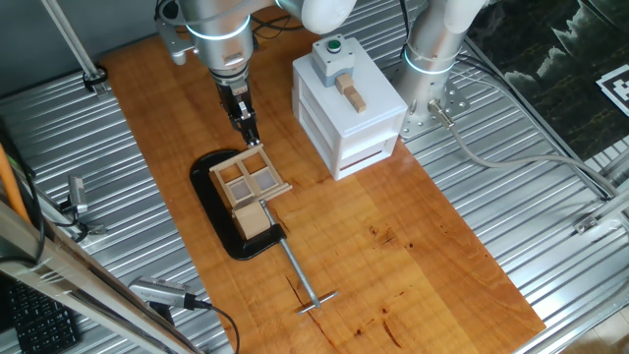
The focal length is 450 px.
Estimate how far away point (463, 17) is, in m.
0.931
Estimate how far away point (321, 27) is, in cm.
64.6
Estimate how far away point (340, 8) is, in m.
0.641
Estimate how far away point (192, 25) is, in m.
0.673
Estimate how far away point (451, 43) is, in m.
1.004
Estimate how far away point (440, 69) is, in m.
1.076
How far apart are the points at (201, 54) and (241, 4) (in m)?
0.115
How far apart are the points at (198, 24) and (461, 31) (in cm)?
59.2
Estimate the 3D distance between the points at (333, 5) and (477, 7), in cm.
44.8
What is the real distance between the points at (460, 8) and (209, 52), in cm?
50.8
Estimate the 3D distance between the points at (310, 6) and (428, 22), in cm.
45.1
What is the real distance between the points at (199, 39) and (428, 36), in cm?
53.4
